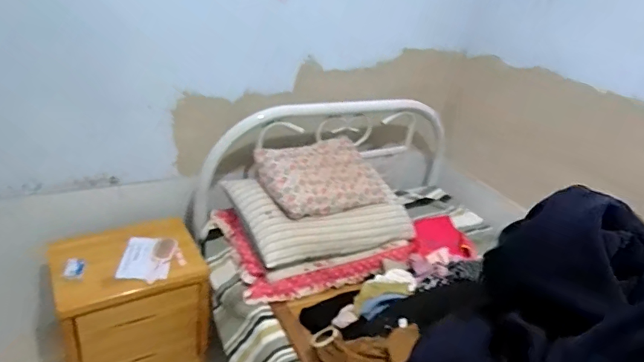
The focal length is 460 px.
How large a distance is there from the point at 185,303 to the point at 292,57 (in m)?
1.08

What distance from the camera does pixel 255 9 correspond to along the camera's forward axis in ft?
5.89

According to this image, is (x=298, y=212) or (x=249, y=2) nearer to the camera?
(x=298, y=212)

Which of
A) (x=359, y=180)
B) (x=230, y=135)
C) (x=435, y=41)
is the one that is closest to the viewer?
(x=230, y=135)

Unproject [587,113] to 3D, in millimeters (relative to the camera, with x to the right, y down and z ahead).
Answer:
(1067, -273, 1835)

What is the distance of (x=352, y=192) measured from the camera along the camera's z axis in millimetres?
1757

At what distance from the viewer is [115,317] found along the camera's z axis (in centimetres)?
147.6

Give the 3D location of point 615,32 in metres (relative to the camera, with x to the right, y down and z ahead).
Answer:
(1.279, -0.646, 1.987)

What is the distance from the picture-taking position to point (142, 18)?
61.50 inches

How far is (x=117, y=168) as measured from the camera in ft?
5.88

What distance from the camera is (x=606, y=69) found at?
2.03 meters

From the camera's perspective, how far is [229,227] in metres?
1.74

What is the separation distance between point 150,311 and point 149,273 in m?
0.14

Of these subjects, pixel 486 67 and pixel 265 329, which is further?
pixel 486 67

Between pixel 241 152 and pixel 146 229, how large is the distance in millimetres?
489

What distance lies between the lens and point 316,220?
164.0 cm

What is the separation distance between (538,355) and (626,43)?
207.3 cm

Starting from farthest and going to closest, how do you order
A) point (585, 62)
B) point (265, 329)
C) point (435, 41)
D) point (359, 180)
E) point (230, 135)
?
point (435, 41) > point (585, 62) > point (359, 180) > point (230, 135) > point (265, 329)

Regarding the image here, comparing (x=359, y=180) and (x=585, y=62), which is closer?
(x=359, y=180)

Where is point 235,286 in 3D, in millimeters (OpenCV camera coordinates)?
(-296, 365, 1570)

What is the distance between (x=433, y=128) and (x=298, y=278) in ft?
3.56

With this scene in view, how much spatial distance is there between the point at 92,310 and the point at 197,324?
1.389ft

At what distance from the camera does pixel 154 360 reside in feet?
5.50
